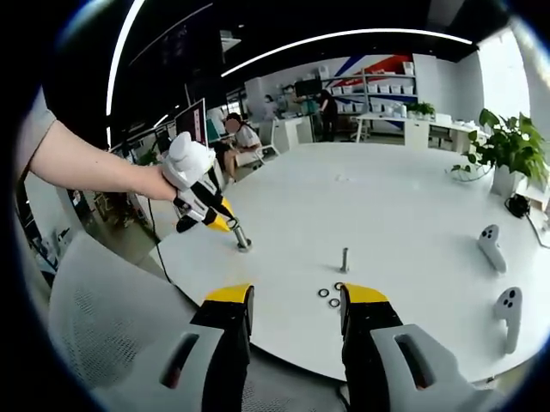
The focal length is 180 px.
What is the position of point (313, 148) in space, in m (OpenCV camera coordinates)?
(0.150, -0.367, 1.105)

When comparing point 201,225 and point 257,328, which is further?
point 201,225

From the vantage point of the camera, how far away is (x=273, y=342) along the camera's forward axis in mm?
217

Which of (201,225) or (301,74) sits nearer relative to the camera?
(201,225)

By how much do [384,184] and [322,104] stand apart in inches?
165.23

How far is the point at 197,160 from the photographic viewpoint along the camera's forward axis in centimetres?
23.7

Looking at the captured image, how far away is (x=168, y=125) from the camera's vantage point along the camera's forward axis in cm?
432.7

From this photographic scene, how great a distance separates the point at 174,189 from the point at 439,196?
69.0cm

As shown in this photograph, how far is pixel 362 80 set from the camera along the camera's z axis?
425.0 cm

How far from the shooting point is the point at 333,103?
3.969 meters

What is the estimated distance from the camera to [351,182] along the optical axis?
0.619 meters

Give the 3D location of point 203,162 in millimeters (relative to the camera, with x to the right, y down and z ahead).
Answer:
(-130, -67, 246)

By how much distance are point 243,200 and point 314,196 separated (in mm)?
256

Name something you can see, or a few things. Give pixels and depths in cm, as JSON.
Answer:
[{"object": "stud", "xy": [345, 260], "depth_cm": 29.5}, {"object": "washers", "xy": [334, 302], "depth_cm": 26.2}]

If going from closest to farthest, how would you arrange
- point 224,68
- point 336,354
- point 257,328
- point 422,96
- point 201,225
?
point 336,354
point 257,328
point 201,225
point 422,96
point 224,68

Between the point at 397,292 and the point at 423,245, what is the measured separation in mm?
137

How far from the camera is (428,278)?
242 mm

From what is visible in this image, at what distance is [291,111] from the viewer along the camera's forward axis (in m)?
5.328
